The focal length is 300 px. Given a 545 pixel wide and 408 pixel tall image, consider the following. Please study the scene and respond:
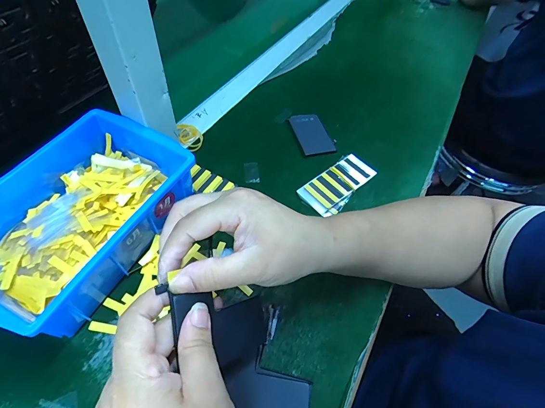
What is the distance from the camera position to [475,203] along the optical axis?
30.3 cm

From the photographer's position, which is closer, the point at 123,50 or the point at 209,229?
the point at 209,229

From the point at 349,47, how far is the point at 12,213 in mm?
599

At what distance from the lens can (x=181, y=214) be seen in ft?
0.678

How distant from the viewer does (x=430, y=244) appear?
26.8 centimetres

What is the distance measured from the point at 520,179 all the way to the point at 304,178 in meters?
0.757

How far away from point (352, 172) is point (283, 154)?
95 millimetres

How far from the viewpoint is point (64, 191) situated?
0.319m

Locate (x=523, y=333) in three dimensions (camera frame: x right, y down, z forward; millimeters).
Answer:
(175, 90, 208)

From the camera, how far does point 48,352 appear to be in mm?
251

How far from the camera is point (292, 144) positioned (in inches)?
16.31

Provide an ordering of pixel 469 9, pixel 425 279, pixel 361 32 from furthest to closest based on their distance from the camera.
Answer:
1. pixel 469 9
2. pixel 361 32
3. pixel 425 279

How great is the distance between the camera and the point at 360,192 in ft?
1.229

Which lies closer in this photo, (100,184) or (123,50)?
(123,50)

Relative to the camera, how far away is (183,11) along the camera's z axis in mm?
1637

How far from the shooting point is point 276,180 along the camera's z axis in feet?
1.243

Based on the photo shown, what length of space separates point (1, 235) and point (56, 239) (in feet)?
0.201

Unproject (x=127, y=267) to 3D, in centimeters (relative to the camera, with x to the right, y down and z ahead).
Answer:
(-14.4, 6.4, 29.7)

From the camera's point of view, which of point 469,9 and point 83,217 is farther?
point 469,9

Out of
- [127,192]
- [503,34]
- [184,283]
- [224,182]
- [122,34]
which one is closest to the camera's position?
[184,283]

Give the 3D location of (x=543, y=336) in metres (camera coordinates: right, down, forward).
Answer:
(0.179, 0.088, 0.197)

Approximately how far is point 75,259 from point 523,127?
893 millimetres

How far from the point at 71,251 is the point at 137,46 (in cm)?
19.3
